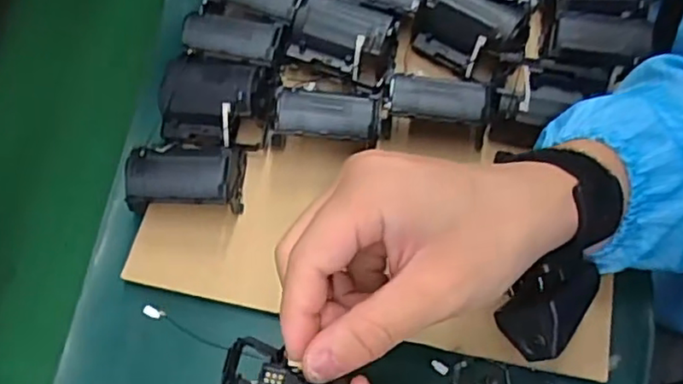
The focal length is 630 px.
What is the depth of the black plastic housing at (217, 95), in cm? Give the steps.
Edges: (158, 100), (273, 100)
Real span: about 7.6 cm
Apparent span = 273 - 158 = 115 px
Distance = focal length * real span / apparent span = 630 * 7.6 / 115 = 41.6 cm
